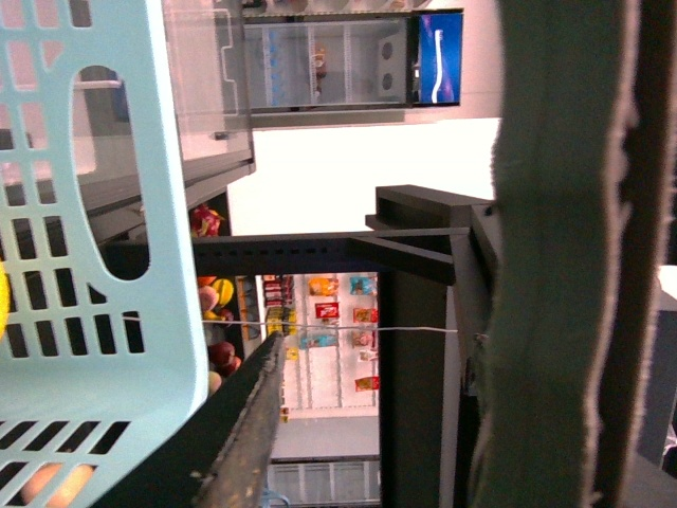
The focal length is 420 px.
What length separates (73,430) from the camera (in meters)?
0.214

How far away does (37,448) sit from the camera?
21.6cm

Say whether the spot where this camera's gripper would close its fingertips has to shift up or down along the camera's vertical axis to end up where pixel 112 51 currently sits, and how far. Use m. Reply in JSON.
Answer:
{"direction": "up", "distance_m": 0.121}

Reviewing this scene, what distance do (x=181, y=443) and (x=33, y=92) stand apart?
0.220 meters

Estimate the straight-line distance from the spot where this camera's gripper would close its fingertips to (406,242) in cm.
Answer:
58.0

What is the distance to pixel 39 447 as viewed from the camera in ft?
0.715

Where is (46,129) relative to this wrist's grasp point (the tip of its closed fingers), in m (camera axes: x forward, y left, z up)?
(0.112, 0.158, 0.088)

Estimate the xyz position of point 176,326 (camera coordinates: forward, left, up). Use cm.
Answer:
(23.7, 9.1, -3.8)

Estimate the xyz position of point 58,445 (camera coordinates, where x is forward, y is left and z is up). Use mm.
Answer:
(208, 139, -93)

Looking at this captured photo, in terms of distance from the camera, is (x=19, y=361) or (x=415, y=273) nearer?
(x=19, y=361)

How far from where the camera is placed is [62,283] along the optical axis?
0.865ft

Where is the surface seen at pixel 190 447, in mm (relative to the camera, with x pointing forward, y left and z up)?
(64, 23, -29)

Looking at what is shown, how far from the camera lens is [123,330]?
0.242m

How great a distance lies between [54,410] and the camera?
23.0cm

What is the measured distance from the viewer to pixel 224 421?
70 mm

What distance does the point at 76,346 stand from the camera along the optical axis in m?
0.261

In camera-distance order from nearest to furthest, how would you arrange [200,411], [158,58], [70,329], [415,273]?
1. [200,411]
2. [158,58]
3. [70,329]
4. [415,273]

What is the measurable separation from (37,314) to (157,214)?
96 mm

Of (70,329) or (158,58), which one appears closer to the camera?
(158,58)

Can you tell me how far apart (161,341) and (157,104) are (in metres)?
0.127

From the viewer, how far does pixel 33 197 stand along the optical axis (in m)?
0.226

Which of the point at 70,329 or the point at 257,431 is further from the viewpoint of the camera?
the point at 70,329

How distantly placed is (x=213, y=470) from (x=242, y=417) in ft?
0.036

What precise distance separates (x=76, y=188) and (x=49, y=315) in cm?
7.7

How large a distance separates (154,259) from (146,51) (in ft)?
0.347

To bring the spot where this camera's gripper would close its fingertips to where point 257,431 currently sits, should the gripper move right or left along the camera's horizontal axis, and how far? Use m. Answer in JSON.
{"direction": "left", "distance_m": 0.024}

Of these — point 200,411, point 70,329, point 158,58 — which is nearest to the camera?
point 200,411
